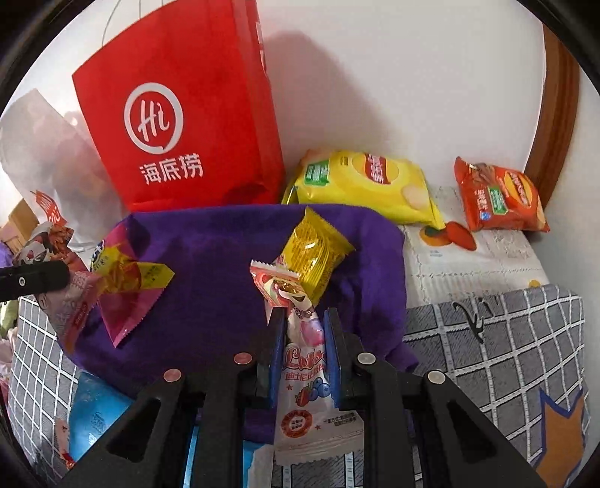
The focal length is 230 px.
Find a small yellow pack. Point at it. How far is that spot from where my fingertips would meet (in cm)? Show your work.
Where the fingertips would meet: pixel (306, 318), depth ≈ 12.9 cm
Small yellow pack: pixel (315, 248), depth ≈ 16.8 cm
Forward = object depth − fingertip depth = 16.8 − 12.9 = 3.9 cm
Right of the fingertips ≈ 0.7 cm
Down from the fingertips ≈ -4.2 cm
Straight-line distance = √(forward² + right² + down²) = √(3.9² + 0.7² + (-4.2)²) = 5.8 cm
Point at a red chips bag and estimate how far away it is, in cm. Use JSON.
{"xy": [498, 197], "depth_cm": 23.1}
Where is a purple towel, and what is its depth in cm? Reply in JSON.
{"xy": [209, 312], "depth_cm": 19.2}
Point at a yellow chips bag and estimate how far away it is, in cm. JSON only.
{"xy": [392, 187], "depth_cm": 24.5}
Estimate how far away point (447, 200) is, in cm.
29.6
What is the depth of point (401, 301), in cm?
15.4
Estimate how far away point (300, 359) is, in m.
0.099
